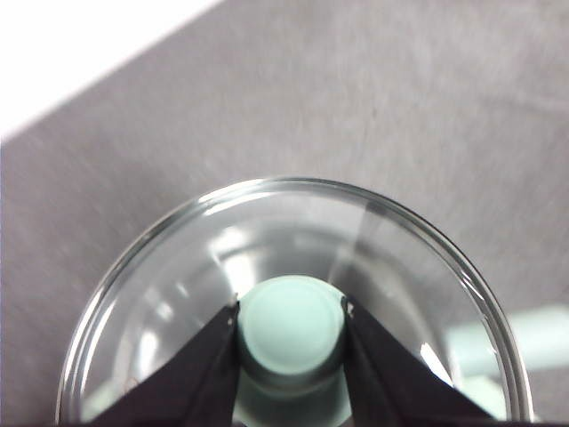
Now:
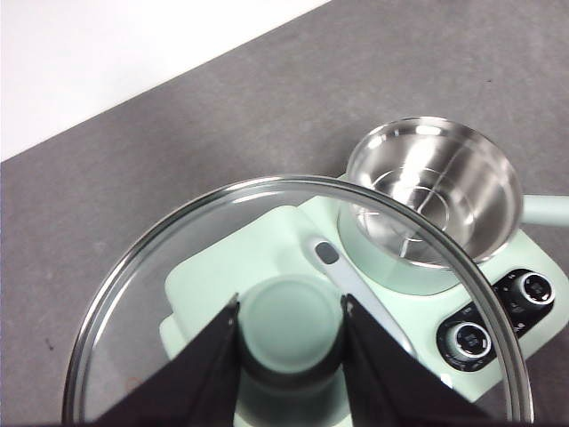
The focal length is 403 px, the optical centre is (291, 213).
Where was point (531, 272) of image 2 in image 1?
out of view
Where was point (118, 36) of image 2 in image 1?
out of view
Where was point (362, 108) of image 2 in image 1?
[210, 184]
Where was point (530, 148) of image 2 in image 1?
[444, 198]
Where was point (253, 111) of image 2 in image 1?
[47, 222]
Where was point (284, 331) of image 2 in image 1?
moved
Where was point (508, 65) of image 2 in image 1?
[394, 88]
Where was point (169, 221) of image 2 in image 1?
moved
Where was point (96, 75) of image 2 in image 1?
out of view
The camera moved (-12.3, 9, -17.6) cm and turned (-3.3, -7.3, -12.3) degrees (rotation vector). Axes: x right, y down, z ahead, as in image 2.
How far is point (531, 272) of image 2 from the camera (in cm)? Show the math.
Match in image 1: out of view, so can't triangulate
Depth by eye ≈ 39.9 cm
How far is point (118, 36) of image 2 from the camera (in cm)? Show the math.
Match in image 1: out of view, so can't triangulate
Depth by eye ≈ 52.5 cm
